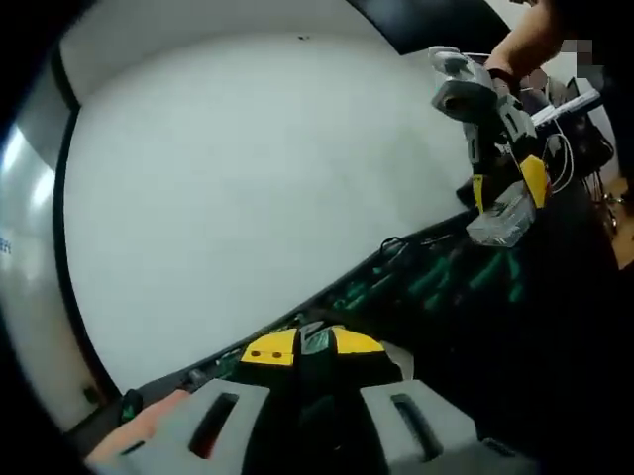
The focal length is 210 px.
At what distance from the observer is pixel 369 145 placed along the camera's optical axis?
2.918ft

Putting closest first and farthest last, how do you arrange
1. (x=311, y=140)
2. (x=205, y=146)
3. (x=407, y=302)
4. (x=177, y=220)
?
(x=407, y=302)
(x=177, y=220)
(x=205, y=146)
(x=311, y=140)

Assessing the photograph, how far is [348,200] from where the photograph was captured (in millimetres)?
780

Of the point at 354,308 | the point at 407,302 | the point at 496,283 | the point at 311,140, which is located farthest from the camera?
the point at 311,140

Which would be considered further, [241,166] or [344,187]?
[344,187]

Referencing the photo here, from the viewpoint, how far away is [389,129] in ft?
3.19

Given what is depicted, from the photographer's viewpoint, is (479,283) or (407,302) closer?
(479,283)

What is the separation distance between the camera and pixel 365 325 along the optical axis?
190mm

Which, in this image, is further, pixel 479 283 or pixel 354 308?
pixel 354 308

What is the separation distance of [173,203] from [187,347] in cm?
45.7

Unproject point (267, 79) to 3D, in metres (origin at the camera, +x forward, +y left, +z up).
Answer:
(0.798, 0.270, 0.784)

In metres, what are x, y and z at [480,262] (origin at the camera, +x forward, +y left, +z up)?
(0.157, -0.150, -0.024)

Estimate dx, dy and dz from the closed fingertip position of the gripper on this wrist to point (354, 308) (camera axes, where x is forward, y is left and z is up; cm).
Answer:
(13.2, -4.3, -4.0)

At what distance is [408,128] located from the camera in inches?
40.83

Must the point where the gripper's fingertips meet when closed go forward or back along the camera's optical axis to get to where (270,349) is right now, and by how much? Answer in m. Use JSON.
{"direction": "back", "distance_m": 0.040}

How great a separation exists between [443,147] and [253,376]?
149.1cm

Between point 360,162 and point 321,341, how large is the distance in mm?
794

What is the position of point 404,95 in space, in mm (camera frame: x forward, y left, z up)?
(1128, -569, 986)

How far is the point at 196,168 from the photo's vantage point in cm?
60.5

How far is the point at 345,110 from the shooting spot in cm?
89.6

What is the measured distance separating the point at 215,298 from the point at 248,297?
0.10 metres

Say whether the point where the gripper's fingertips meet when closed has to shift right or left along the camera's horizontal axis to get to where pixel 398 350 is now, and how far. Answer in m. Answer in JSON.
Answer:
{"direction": "right", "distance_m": 0.054}

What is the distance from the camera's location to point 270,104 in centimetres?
76.6

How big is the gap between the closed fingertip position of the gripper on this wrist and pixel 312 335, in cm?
12.0

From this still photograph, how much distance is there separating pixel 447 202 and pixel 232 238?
3.527 ft

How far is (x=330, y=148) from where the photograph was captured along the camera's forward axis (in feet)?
2.65

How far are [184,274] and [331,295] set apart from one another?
1.471ft
